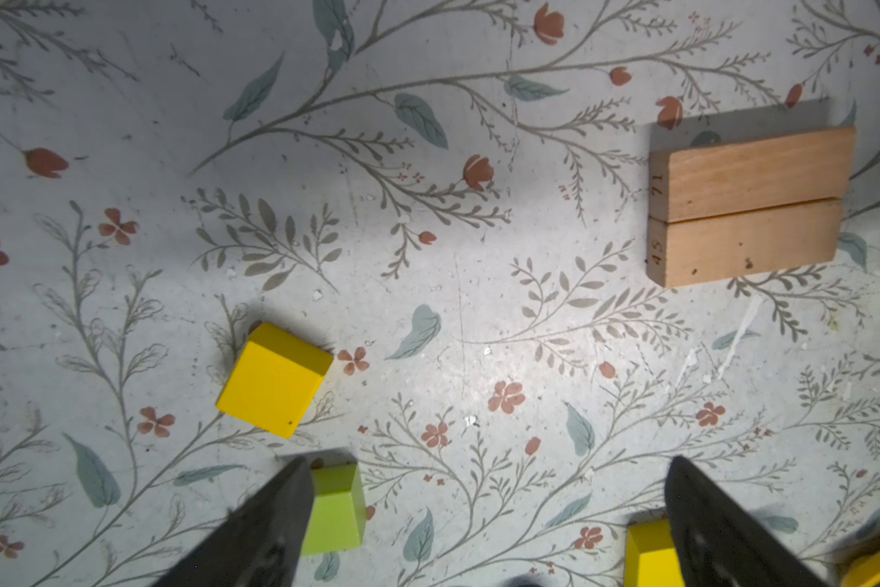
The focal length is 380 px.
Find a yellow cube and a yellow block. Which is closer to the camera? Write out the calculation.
Yellow cube: pixel (278, 375), depth: about 13.9 cm
Yellow block: pixel (652, 563), depth: about 19.1 cm
Depths: 13.9 < 19.1
Closer to the camera: yellow cube
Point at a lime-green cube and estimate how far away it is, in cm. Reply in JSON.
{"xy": [337, 517], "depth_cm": 15.9}
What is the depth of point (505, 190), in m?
0.146
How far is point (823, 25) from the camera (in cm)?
14.4
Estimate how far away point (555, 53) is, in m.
0.135
